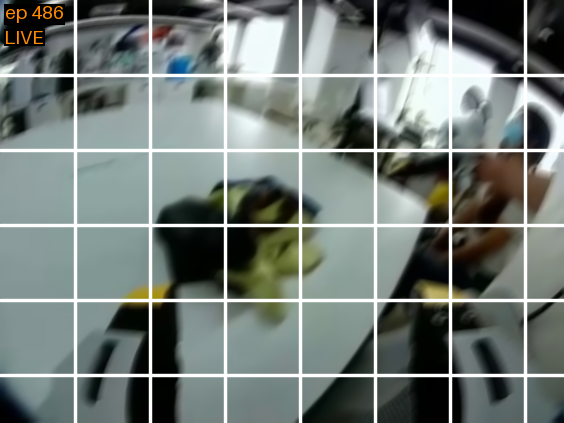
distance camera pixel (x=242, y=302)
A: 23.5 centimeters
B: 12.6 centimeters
A
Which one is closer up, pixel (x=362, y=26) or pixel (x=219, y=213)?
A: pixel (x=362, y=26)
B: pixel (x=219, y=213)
B
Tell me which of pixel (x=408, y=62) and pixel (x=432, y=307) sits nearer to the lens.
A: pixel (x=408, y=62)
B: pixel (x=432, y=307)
B
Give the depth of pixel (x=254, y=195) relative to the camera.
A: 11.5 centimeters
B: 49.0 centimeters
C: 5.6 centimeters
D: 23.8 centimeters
D
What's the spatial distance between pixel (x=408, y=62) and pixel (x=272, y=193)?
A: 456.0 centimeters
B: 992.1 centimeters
A
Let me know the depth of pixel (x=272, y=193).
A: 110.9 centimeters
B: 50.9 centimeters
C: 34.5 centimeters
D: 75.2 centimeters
C
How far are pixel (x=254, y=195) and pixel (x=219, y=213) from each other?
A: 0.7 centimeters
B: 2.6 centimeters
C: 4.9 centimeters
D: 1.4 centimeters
C
